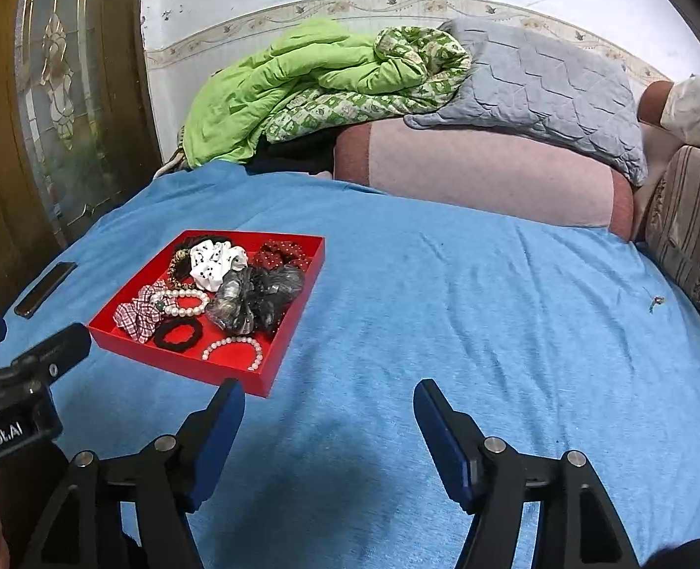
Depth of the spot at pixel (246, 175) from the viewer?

Approximately 28.2 inches.

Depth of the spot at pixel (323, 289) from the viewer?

Approximately 14.8 inches.

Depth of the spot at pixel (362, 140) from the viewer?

Approximately 26.0 inches.

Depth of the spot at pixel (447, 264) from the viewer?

Approximately 16.7 inches.

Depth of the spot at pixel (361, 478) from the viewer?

Approximately 7.3 inches.

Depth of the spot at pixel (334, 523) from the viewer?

Approximately 6.2 inches.

